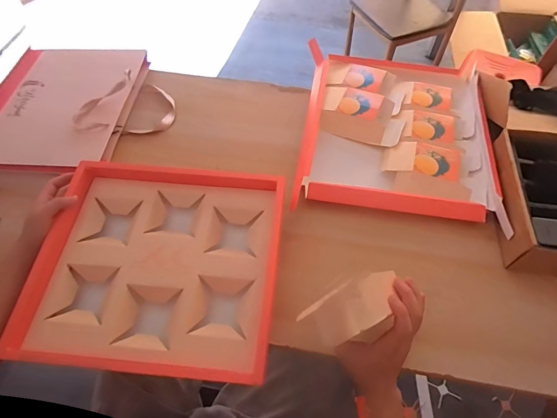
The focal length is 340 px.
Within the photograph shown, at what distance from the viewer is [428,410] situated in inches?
41.56

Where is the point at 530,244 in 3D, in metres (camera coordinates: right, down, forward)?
(0.388, 0.055, 0.519)

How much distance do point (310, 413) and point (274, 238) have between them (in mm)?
317

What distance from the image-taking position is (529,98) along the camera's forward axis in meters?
0.85

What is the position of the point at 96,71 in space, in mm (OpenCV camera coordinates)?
(-453, -344, 861)

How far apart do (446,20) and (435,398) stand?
5.482 feet

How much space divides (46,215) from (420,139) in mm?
700

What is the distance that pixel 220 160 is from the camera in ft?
2.45

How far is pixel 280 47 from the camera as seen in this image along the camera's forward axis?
2.23m

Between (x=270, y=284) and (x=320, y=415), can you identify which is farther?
(x=320, y=415)

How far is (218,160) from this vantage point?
29.42 inches

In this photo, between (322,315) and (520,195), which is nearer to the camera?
(322,315)

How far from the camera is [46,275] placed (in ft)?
1.71

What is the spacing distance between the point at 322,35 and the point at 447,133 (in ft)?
5.77

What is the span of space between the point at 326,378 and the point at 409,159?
44.7cm

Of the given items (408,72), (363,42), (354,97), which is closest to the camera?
(354,97)

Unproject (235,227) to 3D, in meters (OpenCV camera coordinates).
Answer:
(-0.075, 0.033, 0.595)

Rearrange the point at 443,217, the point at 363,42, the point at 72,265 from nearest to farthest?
1. the point at 72,265
2. the point at 443,217
3. the point at 363,42

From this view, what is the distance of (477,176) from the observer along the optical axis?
67.6 cm

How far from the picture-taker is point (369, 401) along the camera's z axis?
436 millimetres

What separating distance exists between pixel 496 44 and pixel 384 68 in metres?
1.35

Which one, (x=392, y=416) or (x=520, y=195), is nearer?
(x=392, y=416)

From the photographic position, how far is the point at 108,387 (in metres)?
0.59
